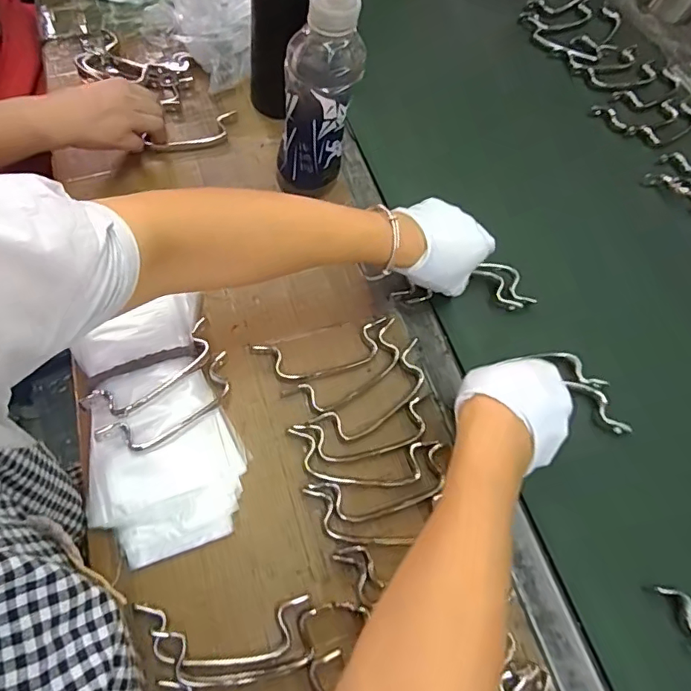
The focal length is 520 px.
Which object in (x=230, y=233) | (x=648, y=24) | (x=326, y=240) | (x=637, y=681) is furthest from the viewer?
(x=648, y=24)

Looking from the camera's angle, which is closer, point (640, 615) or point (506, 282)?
point (640, 615)

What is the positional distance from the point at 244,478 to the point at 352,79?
1.162 feet

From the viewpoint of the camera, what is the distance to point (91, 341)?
0.436 meters

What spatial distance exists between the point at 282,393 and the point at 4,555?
0.887 ft

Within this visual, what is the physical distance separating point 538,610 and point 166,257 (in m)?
0.388

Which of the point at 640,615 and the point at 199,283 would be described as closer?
the point at 199,283

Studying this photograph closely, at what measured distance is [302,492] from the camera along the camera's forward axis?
451 millimetres

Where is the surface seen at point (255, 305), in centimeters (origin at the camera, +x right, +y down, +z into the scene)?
(-9.2, -4.2, 50.4)

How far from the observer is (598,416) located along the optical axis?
51.4 cm

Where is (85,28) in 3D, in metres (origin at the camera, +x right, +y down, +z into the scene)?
(-0.336, -0.408, 0.575)

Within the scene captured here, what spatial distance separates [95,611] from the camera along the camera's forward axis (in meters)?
0.261

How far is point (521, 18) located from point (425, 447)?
0.644 m

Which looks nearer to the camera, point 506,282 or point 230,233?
point 230,233

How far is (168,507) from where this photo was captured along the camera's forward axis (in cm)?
41.7

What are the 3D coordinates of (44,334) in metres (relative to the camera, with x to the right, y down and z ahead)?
(-0.165, -0.006, 0.263)

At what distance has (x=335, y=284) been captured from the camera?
20.70 inches

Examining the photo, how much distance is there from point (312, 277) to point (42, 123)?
1.002 feet

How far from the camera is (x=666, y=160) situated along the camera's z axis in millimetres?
667

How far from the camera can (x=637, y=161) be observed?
659 mm

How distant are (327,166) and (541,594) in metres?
0.415

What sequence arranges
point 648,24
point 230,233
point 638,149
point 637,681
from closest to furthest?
point 230,233, point 637,681, point 638,149, point 648,24

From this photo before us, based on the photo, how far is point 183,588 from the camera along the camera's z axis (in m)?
0.412
